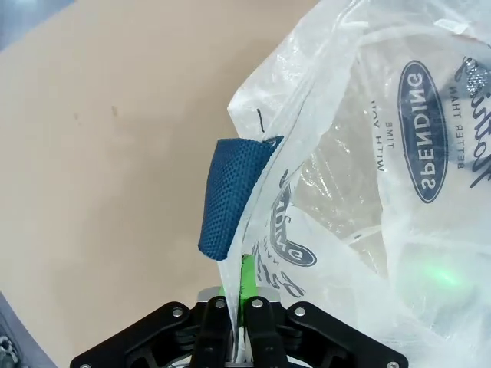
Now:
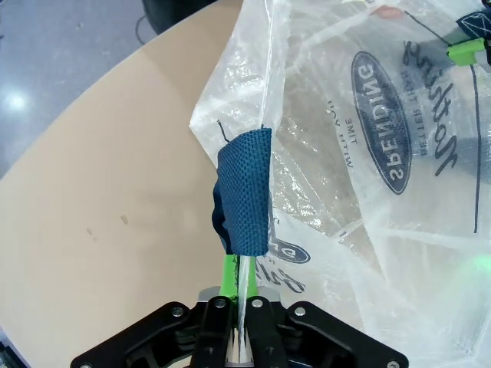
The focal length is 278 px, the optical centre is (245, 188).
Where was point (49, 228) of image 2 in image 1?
[32, 108]
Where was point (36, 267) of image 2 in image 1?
[8, 146]
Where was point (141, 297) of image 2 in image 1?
[105, 194]
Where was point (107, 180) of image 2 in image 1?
[105, 71]
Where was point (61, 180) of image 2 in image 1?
[59, 63]
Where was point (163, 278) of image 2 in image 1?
[132, 179]
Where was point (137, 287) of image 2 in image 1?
[104, 183]
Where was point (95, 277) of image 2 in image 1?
[65, 165]
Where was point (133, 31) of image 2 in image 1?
out of view
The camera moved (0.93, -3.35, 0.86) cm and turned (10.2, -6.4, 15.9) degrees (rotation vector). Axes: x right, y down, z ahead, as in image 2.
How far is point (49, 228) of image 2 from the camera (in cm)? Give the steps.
Match in image 1: (32, 108)
Lens distortion: too large to triangulate
Depth by eye ≈ 33.9 cm
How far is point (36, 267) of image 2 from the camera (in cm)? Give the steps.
Match in image 1: (8, 146)
Lens distortion: too large to triangulate
Depth by eye ≈ 33.8 cm
